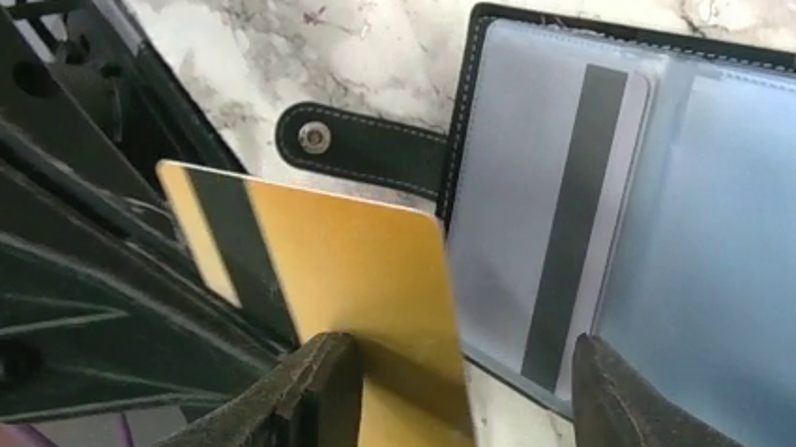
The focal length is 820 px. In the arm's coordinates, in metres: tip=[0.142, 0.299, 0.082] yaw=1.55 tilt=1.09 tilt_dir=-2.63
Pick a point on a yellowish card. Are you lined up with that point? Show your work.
Yellowish card: at (324, 260)
Going straight down, the gripper lands at: (463, 350)
Offset right in the picture ~ -0.006 m
Offset up in the picture ~ 0.017 m
Picture right, in the arm's axes = (cos(yaw), sin(yaw)) = (cos(1.55), sin(1.55)) = (0.021, 1.000)
Picture up, in the arm's axes = (-sin(yaw), cos(yaw)) = (-1.000, 0.021)
Move = offset right * picture right + offset up * picture up = -0.006 * (0.021, 1.000) + 0.017 * (-1.000, 0.021) = (-0.017, -0.006) m
Target = tip + move = (0.142, 0.299) + (-0.017, -0.006) = (0.125, 0.293) m
Distance to move = sqrt((-0.017)**2 + (-0.006)**2) = 0.018 m
Lined up (within 0.02 m)? 0.018 < 0.02, so yes
